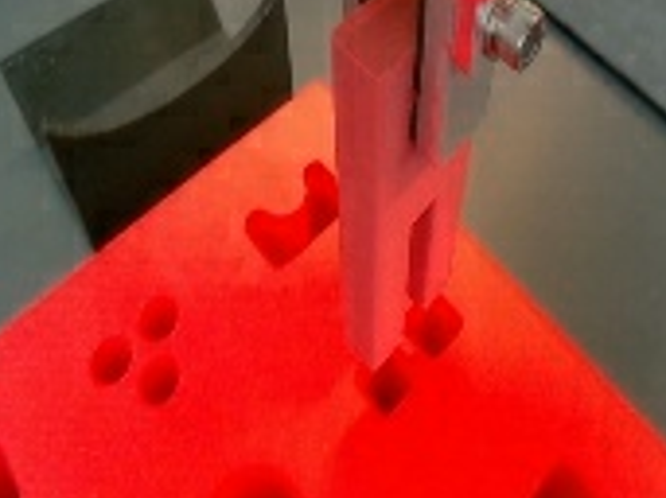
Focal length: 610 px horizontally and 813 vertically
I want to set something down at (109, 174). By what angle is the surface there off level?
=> Roughly 90°.
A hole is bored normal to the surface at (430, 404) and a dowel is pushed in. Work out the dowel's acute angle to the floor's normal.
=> Roughly 1°.
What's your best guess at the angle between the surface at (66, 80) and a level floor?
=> Roughly 59°.
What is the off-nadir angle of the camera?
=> Roughly 35°.
